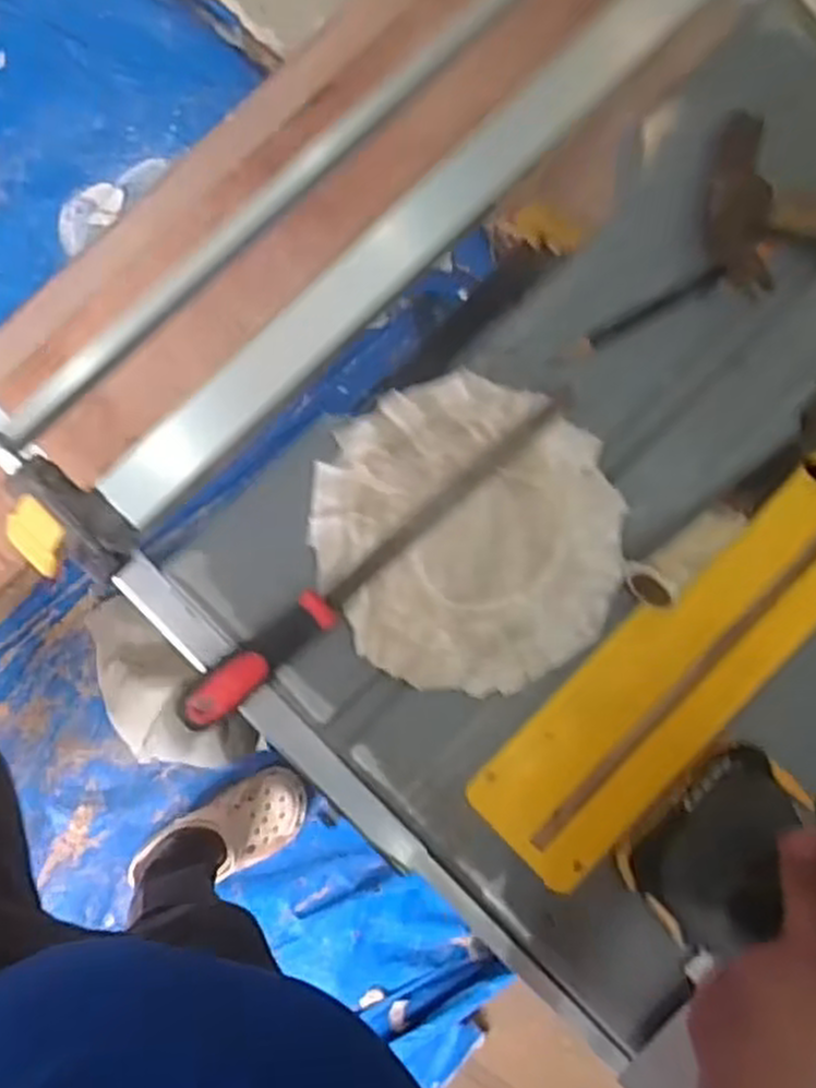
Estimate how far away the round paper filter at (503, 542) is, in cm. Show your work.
Opposite edges: (468, 372), (468, 696)
Actual span ≈ 19.9 cm
Apparent span = 696 - 372 = 324 px
Focal length ≈ 870 px
Distance = focal length · actual span / apparent span = 870 · 19.9 / 324 = 53.4 cm
